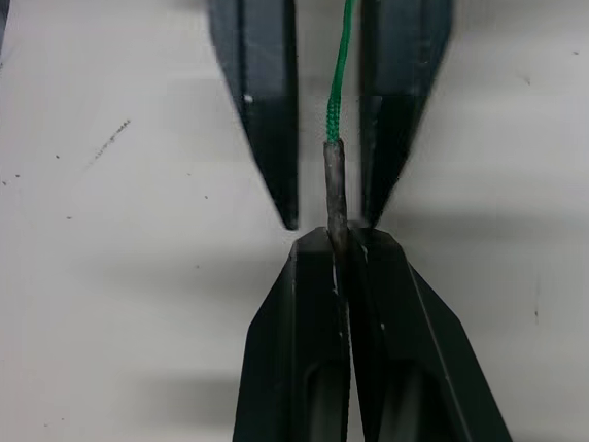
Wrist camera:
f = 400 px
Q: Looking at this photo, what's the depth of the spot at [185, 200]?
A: About 11.8 centimeters.
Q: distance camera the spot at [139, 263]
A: About 11.7 centimeters.
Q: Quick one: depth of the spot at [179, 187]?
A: About 11.9 centimeters from the camera.
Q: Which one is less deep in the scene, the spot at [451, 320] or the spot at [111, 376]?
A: The spot at [451, 320], by the look of it.
